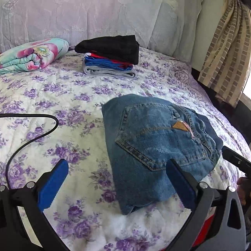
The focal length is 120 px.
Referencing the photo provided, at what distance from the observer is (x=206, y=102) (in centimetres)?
60.0

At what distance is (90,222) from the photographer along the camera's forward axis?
0.094m

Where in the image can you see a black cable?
(21, 115)

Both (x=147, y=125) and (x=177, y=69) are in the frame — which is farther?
(x=177, y=69)

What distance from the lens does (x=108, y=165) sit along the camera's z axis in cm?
16.5

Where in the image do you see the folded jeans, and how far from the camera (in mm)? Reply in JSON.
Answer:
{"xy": [158, 146], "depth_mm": 133}

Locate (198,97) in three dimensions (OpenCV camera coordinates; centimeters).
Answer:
(45.6, -17.3, 63.2)

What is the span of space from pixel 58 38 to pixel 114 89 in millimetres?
686

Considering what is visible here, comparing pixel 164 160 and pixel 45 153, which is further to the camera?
pixel 45 153

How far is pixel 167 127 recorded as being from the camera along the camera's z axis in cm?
15.7

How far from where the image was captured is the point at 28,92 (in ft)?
0.778

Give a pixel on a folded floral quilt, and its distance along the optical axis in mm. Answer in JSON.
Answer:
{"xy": [27, 56], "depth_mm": 313}

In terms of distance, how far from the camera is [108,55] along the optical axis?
41.7 cm

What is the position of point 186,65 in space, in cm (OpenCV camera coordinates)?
(52.2, -50.3, 81.7)

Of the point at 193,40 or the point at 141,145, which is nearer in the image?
the point at 141,145

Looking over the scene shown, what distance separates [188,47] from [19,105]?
1.214 metres

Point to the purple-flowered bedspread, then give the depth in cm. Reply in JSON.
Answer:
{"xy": [27, 108], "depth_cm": 20.7}

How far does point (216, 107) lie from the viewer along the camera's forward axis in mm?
660

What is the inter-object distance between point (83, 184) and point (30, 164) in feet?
0.286

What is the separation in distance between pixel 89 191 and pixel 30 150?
4.51 inches

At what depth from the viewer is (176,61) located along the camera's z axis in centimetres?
78.1
